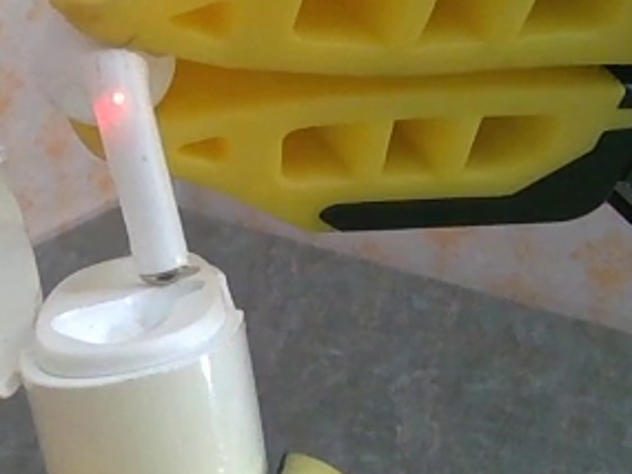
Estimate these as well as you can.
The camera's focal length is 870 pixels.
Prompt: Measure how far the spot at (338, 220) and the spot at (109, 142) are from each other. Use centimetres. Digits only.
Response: 4.1

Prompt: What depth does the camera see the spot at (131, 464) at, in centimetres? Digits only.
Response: 7.0

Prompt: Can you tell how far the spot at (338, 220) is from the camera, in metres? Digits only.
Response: 0.118

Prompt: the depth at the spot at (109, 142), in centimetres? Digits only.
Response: 8.5

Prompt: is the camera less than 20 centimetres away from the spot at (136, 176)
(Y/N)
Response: Y

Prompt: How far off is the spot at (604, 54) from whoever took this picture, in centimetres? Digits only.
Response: 10.2

